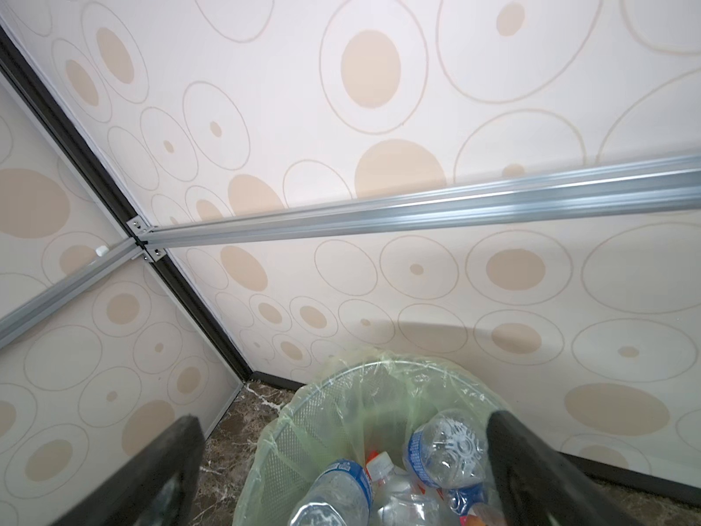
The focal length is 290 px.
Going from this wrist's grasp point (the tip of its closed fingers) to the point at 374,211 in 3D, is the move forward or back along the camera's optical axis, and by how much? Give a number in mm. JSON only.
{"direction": "forward", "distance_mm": 229}

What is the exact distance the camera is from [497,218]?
27.2cm

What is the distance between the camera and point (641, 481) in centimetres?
41.7

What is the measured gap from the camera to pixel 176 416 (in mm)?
675

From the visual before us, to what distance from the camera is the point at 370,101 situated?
28.5cm

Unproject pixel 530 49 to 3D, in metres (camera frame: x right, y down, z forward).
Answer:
(0.133, -0.148, 0.219)

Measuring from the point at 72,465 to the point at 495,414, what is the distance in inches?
29.31

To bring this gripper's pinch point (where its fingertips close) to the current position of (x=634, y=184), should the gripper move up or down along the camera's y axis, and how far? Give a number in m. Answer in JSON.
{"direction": "up", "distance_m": 0.103}

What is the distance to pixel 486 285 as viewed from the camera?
364 mm

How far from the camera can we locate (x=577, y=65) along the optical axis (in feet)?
0.70

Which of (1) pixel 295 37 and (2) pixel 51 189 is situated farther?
(2) pixel 51 189

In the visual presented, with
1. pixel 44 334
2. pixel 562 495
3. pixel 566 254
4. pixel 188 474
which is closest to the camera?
pixel 562 495

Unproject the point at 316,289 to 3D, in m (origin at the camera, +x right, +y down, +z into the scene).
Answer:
(-0.059, 0.043, 0.505)

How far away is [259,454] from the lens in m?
0.30

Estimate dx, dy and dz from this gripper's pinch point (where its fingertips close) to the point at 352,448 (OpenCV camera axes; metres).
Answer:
(0.006, 0.166, 0.274)

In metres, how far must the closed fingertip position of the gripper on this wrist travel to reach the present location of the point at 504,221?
0.24

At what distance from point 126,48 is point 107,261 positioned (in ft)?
1.15

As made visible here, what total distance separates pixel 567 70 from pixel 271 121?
0.923ft

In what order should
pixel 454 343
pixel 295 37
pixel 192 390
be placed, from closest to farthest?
pixel 295 37
pixel 454 343
pixel 192 390

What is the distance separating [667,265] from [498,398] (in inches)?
7.46

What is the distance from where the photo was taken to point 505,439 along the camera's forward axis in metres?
0.08

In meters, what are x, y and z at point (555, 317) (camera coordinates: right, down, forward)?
(0.242, 0.060, 0.353)

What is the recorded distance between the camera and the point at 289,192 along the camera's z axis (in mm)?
396

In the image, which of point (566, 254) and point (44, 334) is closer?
point (566, 254)

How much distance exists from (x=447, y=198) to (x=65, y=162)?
2.114 ft

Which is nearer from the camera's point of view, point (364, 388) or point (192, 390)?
point (364, 388)

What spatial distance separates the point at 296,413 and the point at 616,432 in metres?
0.45
